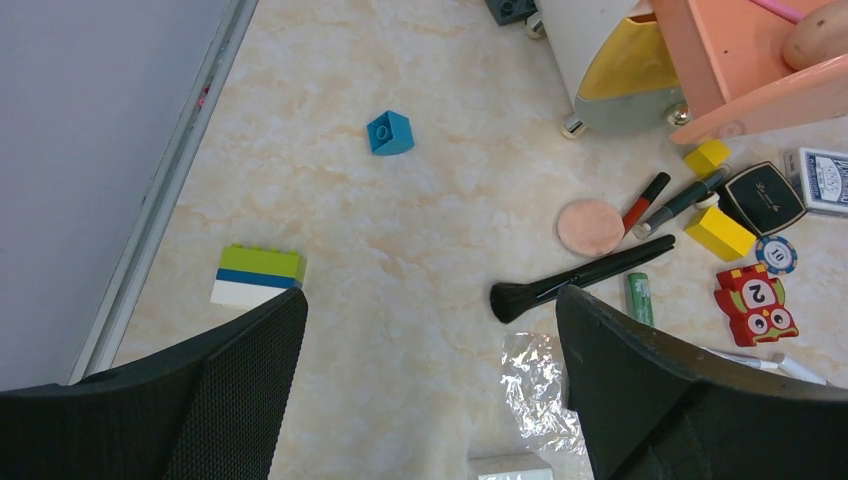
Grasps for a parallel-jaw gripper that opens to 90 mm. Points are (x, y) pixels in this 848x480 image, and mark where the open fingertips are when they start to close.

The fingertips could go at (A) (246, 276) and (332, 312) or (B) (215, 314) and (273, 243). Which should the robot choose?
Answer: B

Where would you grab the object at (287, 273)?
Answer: [[256, 319], [274, 243]]

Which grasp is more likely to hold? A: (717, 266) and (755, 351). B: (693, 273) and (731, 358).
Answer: A

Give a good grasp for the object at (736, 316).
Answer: [[711, 317], [789, 297]]

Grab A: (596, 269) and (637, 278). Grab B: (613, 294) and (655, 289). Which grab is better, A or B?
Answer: B

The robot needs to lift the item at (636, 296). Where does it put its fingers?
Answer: [[615, 295], [654, 295]]

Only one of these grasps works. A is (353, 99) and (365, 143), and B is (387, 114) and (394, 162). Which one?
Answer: B

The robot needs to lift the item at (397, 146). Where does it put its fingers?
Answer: [[390, 106], [396, 171]]

